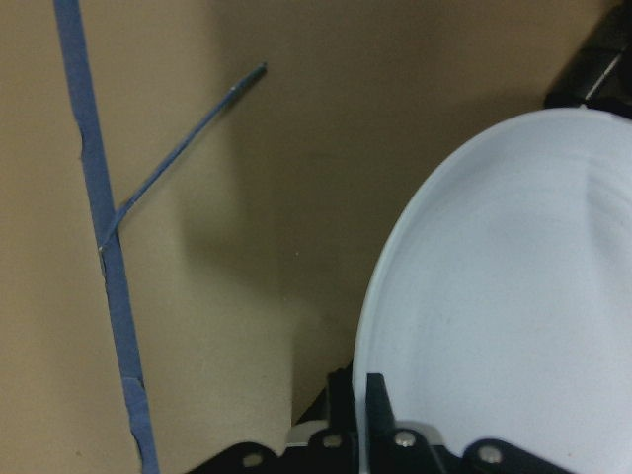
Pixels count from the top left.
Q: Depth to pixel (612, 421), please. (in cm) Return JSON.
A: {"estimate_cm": 20.3}
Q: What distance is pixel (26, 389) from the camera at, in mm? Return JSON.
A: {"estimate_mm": 207}
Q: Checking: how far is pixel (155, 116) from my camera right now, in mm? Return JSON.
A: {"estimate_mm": 191}
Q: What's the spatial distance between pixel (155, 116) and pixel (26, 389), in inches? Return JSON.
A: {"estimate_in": 5.4}
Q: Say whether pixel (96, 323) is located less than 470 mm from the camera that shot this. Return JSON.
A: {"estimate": true}
